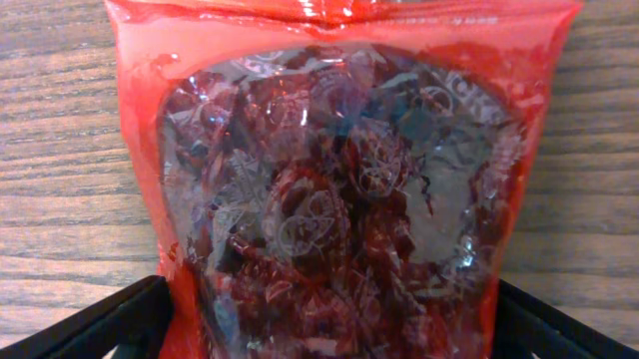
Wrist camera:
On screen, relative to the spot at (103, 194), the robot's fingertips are lower.
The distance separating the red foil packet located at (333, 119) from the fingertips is 2.1 in.
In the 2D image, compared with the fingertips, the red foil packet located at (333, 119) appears higher.
